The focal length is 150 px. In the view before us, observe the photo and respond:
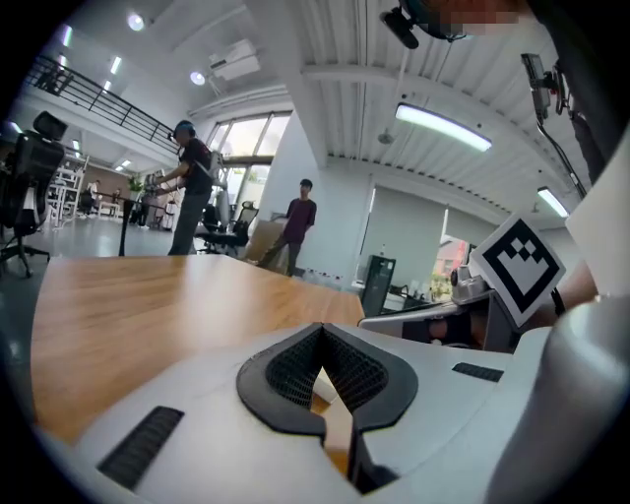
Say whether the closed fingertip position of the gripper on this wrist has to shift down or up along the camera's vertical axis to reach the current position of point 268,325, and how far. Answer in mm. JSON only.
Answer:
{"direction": "down", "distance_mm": 145}

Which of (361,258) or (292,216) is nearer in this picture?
(292,216)

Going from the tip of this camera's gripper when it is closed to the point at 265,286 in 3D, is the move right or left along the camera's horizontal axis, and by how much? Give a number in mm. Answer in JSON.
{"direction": "left", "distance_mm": 249}

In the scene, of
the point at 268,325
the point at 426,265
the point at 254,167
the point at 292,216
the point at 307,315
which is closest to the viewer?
the point at 268,325

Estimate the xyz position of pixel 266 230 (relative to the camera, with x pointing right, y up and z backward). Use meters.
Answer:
(-1.068, 0.416, -2.910)

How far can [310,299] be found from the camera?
631 millimetres

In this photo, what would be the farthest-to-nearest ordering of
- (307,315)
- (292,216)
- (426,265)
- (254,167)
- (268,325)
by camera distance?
(254,167), (426,265), (292,216), (307,315), (268,325)

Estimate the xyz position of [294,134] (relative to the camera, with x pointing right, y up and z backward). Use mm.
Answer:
(-574, 2790, -2990)

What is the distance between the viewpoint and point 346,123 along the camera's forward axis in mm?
1821

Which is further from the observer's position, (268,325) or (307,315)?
(307,315)

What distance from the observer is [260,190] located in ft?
11.265

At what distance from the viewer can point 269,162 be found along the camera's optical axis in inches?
133.01

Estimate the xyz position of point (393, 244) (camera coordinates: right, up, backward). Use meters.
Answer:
(1.491, 0.134, -2.807)

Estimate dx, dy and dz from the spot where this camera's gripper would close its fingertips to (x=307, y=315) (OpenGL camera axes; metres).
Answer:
(-0.046, -0.166, -0.372)

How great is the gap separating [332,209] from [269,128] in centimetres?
325.7

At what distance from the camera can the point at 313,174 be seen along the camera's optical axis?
2.922 meters

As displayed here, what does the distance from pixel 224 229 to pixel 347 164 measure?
270.0 centimetres

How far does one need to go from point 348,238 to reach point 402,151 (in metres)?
1.851

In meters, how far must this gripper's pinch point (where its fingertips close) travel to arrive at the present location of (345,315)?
0.488

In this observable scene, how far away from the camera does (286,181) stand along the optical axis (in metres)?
2.990

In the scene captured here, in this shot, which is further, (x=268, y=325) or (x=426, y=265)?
(x=426, y=265)

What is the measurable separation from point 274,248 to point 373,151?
2.436 meters

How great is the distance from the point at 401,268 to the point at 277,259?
8.055 feet

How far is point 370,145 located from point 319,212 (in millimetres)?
1550

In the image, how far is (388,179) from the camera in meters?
2.740

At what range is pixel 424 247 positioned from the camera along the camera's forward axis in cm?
272.1

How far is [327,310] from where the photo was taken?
56.1 centimetres
